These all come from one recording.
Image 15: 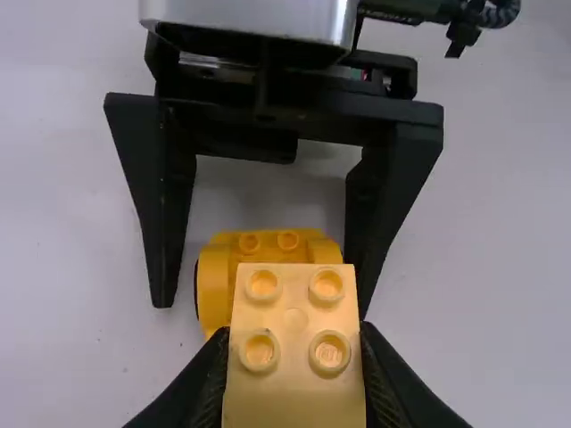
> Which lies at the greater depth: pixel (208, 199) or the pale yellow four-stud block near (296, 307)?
pixel (208, 199)
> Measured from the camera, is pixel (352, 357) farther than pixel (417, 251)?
no
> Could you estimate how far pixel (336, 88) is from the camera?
120 millimetres
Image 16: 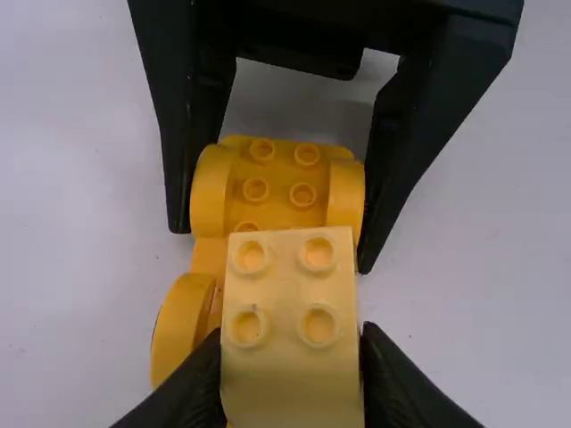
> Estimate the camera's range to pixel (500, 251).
137 millimetres
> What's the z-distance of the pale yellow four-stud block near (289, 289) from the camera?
82 millimetres
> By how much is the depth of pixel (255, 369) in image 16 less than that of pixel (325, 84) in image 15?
42 millimetres
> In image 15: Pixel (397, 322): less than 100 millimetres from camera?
no
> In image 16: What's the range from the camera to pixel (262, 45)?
126 millimetres
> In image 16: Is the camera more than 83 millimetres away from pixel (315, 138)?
yes
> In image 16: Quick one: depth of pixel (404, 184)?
104 millimetres
